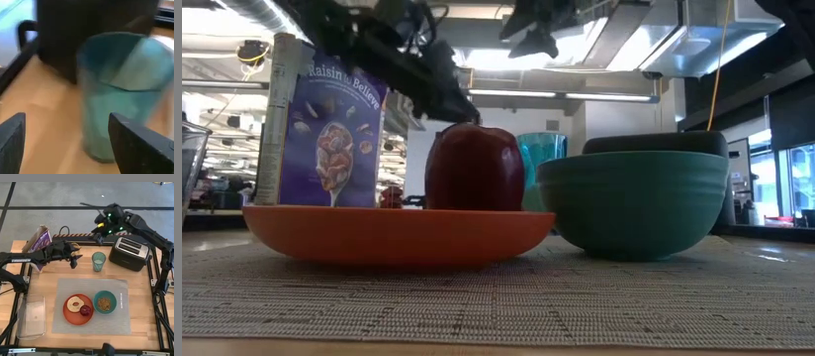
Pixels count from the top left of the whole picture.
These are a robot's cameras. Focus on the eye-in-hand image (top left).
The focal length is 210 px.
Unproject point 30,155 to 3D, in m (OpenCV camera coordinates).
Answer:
(-0.080, 0.097, 0.296)

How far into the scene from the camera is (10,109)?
34.8 cm

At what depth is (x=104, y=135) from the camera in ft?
0.82

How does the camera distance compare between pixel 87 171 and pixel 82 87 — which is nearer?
pixel 82 87

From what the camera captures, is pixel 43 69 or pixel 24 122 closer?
pixel 24 122

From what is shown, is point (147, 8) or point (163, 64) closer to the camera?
point (163, 64)

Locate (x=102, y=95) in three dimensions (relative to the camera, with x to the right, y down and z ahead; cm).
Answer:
(1.3, 0.7, 20.0)

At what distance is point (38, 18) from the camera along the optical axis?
353mm

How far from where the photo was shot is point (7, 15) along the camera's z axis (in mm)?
2347

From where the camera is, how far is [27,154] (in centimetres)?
29.6

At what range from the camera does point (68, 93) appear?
386 millimetres

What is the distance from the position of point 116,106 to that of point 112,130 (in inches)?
4.00

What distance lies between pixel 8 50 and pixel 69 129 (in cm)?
172.9

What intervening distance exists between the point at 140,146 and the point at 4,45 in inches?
80.47

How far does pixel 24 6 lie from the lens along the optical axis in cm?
251.0

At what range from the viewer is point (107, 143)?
0.868ft
